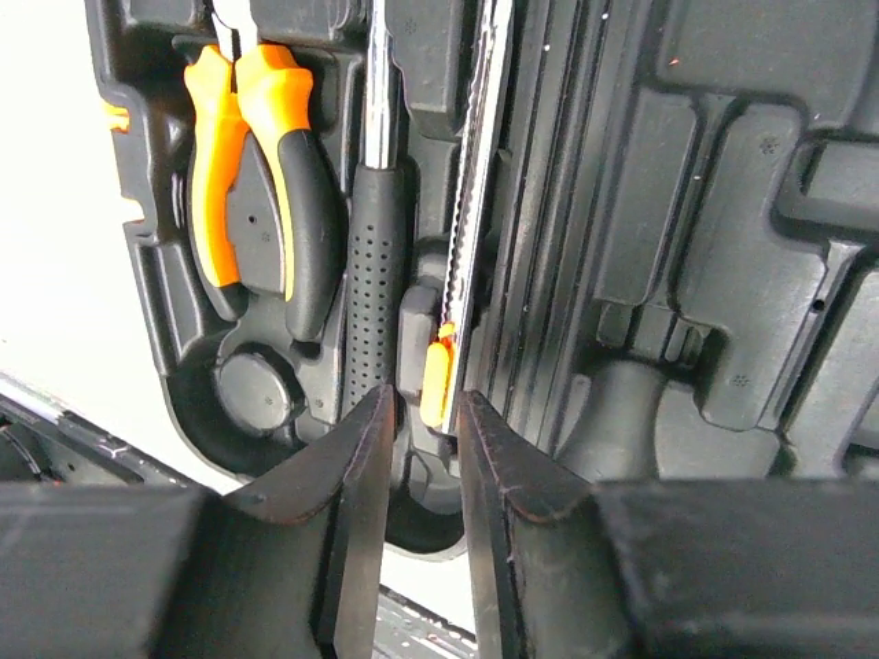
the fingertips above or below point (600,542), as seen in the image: above
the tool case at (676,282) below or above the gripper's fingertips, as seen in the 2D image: above
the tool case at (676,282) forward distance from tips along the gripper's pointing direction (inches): 0.6
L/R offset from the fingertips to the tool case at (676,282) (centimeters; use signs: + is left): -6.4
